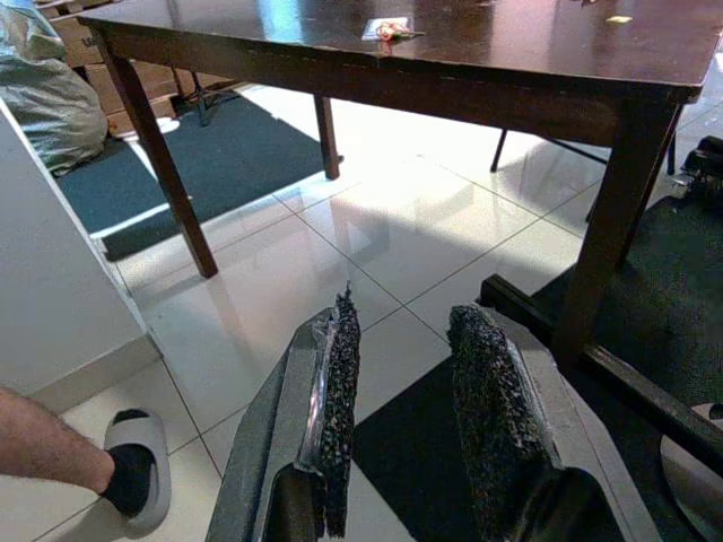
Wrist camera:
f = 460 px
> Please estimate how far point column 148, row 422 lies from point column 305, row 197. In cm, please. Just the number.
80.2
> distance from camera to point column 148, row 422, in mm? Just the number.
891
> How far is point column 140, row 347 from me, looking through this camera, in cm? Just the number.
101.1
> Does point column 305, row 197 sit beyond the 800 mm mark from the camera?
Yes
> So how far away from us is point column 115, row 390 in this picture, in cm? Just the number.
100.4
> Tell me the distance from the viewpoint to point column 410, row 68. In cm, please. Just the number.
51.5
